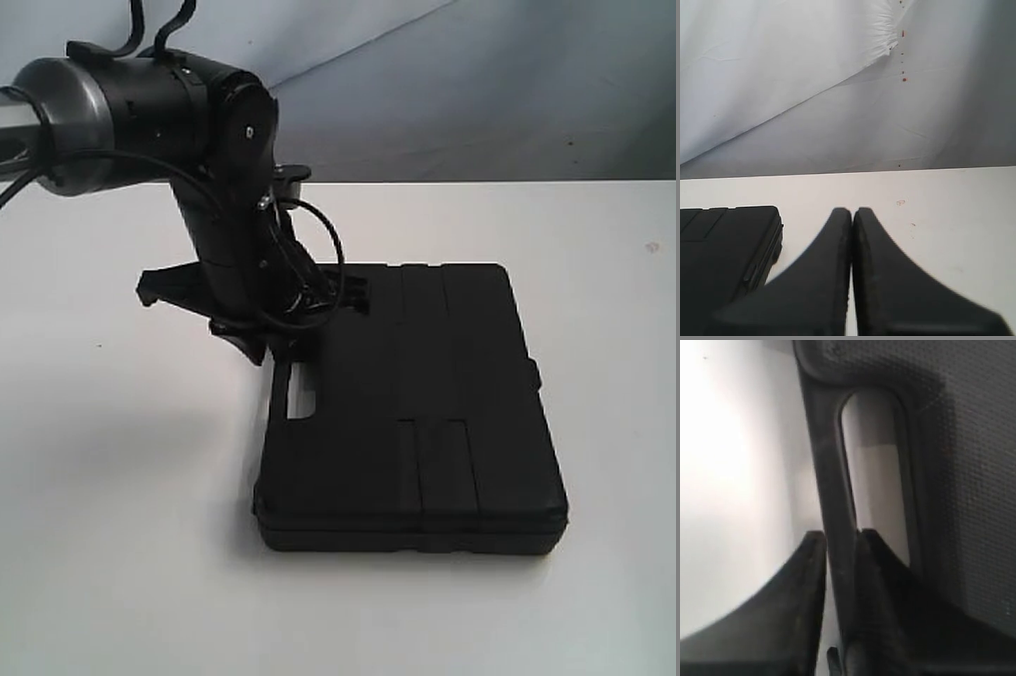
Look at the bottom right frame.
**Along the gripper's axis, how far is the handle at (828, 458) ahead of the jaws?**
0.031 m

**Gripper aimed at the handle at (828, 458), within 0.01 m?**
no

